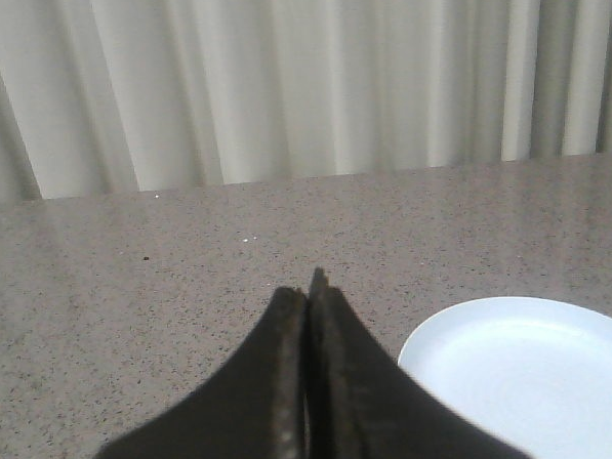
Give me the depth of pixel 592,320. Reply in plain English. The estimated depth of pixel 592,320 from the camera is 38.1 centimetres.
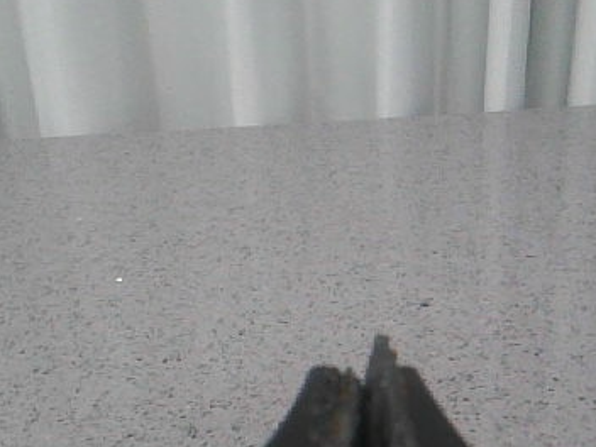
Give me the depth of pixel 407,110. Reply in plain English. The estimated depth of pixel 407,110 from the camera is 78.0 centimetres.
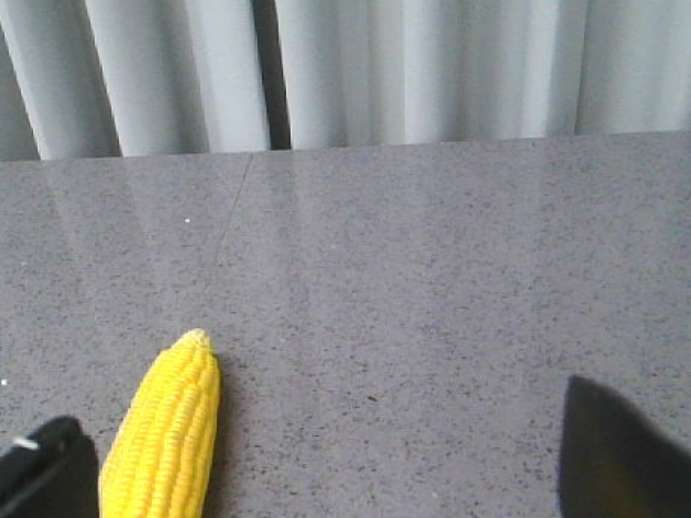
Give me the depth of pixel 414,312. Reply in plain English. The estimated depth of pixel 414,312 from the camera is 49.9 centimetres.
